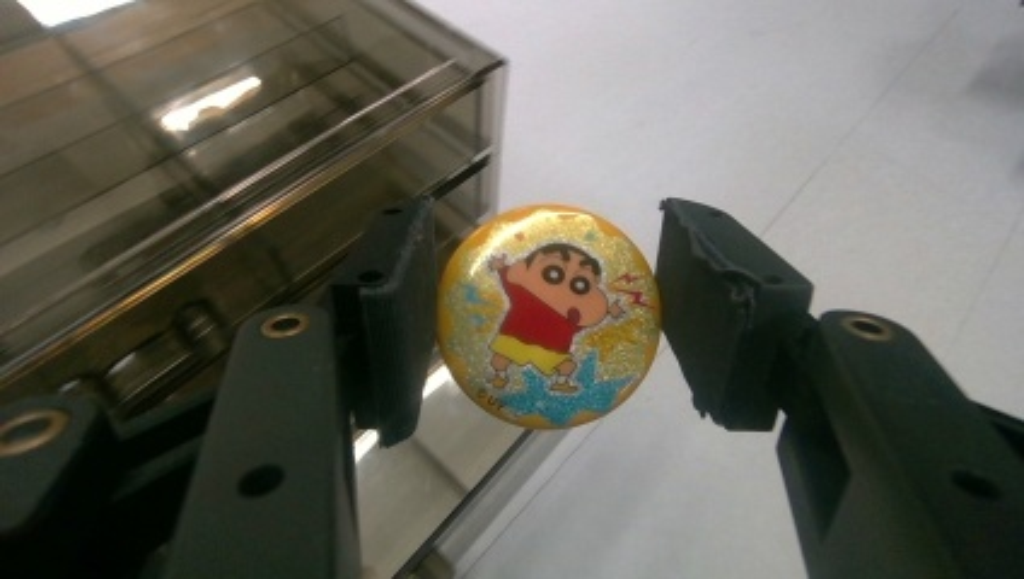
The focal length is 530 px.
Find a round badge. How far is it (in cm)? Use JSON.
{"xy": [549, 302], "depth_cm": 9.0}
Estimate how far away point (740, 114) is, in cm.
30.0
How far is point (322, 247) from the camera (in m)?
0.144
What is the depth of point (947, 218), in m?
0.271
